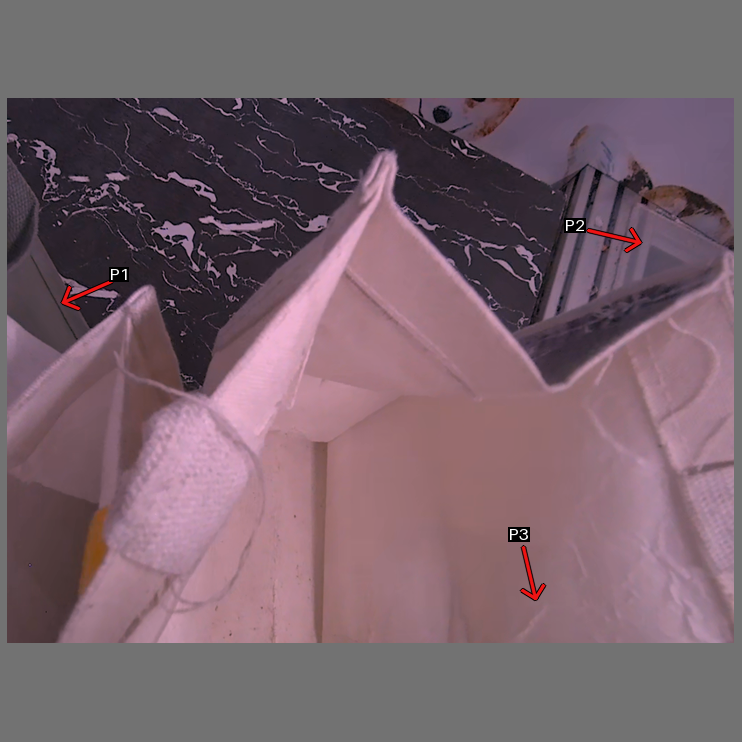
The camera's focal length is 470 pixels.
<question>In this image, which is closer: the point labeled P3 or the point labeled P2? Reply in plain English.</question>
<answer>Of the point labeled P3 and the point labeled P2, the lower depth value goes to the point labeled P3.</answer>
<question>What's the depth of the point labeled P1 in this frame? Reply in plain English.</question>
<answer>The camera sees the point labeled P1 at a depth of 34.7 centimetres.</answer>
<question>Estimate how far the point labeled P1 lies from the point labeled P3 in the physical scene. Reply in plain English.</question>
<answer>From the point labeled P3 to the point labeled P1 it is 38.5 centimetres.</answer>
